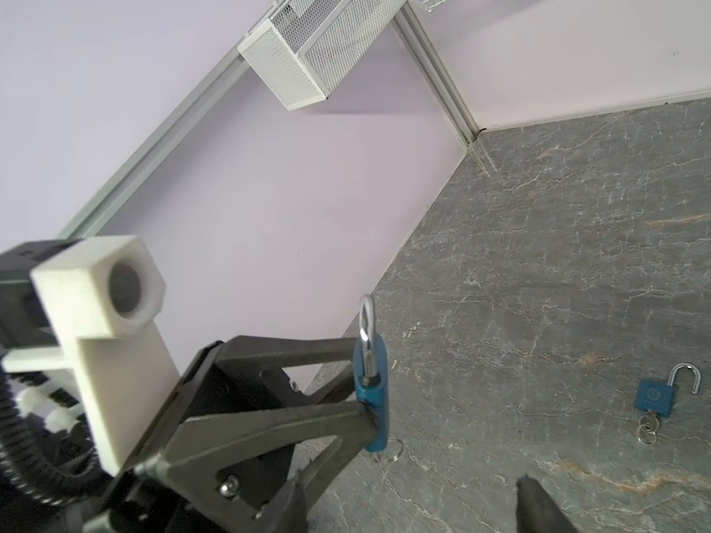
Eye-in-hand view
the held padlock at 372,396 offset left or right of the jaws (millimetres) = left: 14
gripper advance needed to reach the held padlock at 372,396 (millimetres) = 53
